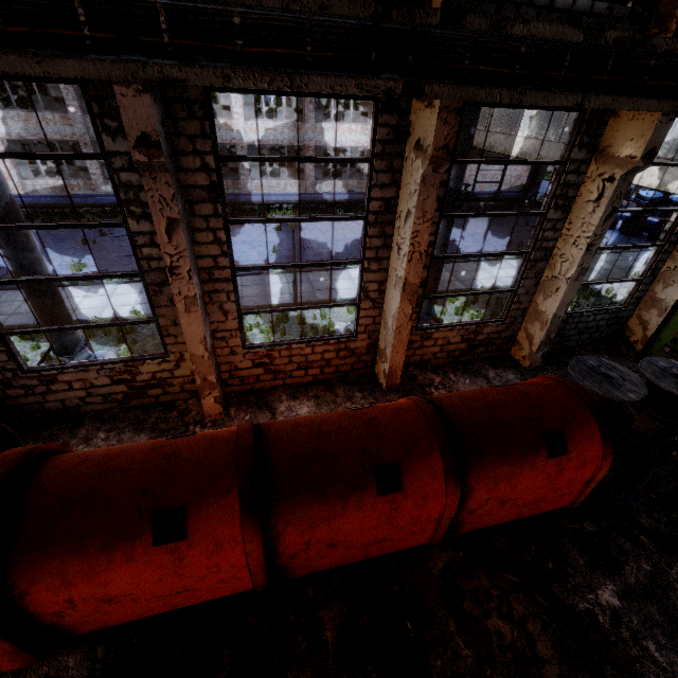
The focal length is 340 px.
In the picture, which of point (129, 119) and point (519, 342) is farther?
point (519, 342)

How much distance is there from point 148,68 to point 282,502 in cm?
586

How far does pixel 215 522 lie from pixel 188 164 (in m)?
5.59

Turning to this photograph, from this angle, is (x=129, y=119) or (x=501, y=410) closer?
(x=129, y=119)

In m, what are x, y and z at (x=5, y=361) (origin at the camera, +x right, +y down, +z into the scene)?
(-6.79, 0.46, 6.91)

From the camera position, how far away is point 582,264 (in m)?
8.16

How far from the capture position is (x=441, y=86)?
512 cm

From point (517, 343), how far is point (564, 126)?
1377 cm

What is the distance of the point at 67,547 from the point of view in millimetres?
4086

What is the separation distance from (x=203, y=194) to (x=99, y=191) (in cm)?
2139

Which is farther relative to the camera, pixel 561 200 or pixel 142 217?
pixel 561 200

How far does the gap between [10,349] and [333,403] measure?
270 inches

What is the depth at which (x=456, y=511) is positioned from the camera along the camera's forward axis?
5.40 metres

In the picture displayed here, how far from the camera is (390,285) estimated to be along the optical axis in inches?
310

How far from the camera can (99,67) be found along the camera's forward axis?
13.5 feet

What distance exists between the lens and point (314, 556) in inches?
205

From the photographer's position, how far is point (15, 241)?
661cm

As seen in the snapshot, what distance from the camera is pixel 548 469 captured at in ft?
18.6

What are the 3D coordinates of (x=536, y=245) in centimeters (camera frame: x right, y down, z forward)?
(496, -235, 851)

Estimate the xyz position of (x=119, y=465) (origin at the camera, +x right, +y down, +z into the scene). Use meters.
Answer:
(-3.03, 1.75, 4.68)

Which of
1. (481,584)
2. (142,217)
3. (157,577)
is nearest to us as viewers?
(157,577)

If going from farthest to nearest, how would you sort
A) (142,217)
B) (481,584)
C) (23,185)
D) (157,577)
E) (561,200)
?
(23,185), (561,200), (142,217), (481,584), (157,577)

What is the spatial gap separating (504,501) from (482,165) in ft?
92.9
